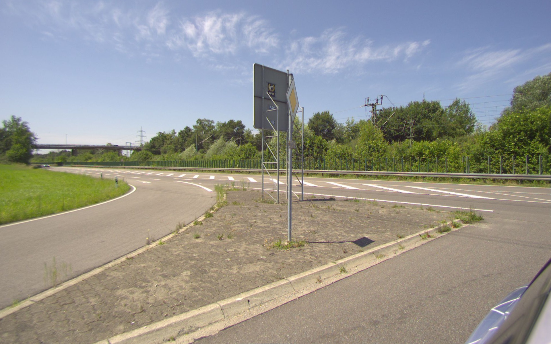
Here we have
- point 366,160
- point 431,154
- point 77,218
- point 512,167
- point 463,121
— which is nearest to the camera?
point 77,218

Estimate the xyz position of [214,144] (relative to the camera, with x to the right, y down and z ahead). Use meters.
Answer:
(-10.58, -4.30, 52.51)

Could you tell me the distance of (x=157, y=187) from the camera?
20.8 metres

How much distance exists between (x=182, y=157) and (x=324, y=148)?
34.6m

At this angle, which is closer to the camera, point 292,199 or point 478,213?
point 478,213

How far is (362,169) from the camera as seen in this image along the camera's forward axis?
2897cm

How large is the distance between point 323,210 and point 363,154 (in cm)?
2220

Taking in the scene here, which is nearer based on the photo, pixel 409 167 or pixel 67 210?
pixel 67 210

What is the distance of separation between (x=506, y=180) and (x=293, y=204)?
19436 mm

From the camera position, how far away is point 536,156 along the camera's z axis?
20225 mm

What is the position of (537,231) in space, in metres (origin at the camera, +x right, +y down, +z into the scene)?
(6.45, 1.47, 6.91)

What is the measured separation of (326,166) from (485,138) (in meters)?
14.8

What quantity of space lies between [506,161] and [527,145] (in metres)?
1.56

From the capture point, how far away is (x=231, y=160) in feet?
148

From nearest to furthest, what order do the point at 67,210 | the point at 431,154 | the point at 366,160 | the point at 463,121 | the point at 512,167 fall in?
the point at 67,210, the point at 512,167, the point at 431,154, the point at 366,160, the point at 463,121

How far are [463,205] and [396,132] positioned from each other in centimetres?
4813

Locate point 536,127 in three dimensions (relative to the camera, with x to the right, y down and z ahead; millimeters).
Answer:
(18779, -2852, 20210)

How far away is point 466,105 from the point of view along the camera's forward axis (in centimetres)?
5744

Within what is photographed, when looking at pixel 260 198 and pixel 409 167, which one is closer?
pixel 260 198

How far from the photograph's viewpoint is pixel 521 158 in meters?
20.5

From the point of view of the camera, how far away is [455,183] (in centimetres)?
1989

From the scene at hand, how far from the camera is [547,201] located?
11977 mm

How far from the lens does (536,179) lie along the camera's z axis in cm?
1997
